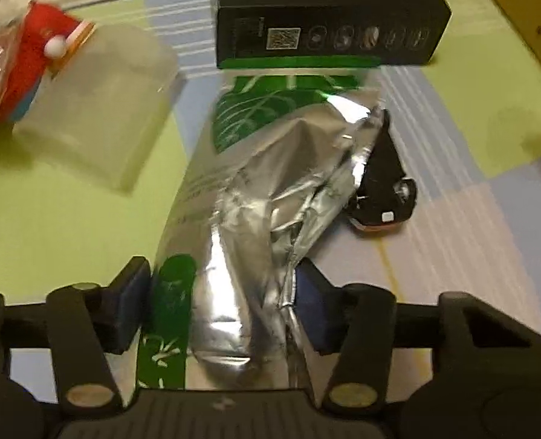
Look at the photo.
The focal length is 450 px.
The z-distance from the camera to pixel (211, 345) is 124 millimetres.
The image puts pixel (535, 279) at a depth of 190 millimetres.
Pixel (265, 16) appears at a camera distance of 186 millimetres.
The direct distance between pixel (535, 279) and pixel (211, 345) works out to 159 millimetres.
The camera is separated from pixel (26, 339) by 86 millimetres.
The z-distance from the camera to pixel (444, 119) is 219 millimetres.
